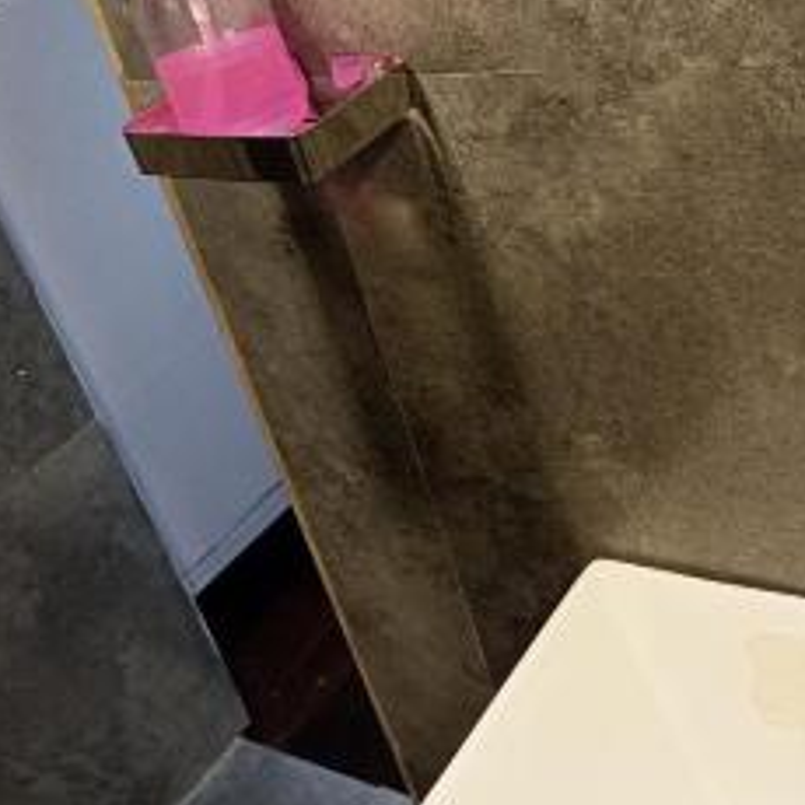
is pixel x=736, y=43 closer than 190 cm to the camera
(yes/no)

Yes

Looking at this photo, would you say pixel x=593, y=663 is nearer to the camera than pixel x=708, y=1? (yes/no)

No

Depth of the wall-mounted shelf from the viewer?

82.4 cm

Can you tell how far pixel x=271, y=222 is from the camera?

98.9 cm

